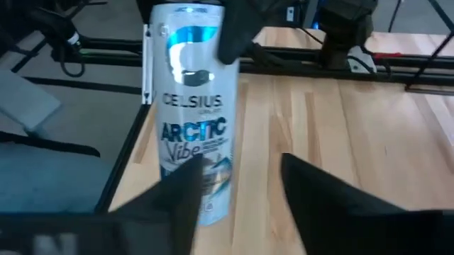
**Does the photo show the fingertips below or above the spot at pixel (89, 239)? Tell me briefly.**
The fingertips appear above the spot at pixel (89, 239) in the photo.

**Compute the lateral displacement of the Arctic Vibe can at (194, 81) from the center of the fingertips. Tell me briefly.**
Estimate: 1.1 in to the left.

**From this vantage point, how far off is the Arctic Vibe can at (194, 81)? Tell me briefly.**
5.5 in, roughly.

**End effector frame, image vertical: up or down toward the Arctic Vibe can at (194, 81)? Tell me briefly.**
Up, toward the Arctic Vibe can at (194, 81).

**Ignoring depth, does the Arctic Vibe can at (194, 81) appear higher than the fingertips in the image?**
Yes.

